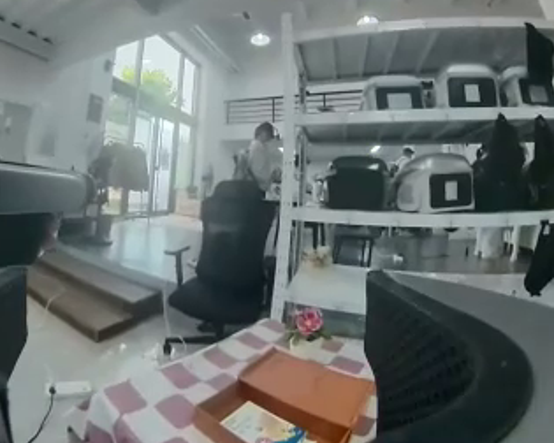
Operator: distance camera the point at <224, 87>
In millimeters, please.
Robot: about 5978 millimeters
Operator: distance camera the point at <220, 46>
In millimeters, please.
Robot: about 5370 millimeters
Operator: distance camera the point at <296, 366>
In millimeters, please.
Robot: about 624 millimeters
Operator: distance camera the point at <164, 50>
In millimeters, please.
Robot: about 4589 millimeters
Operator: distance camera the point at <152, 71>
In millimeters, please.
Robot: about 4349 millimeters
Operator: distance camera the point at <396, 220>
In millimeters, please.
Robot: about 1118 millimeters
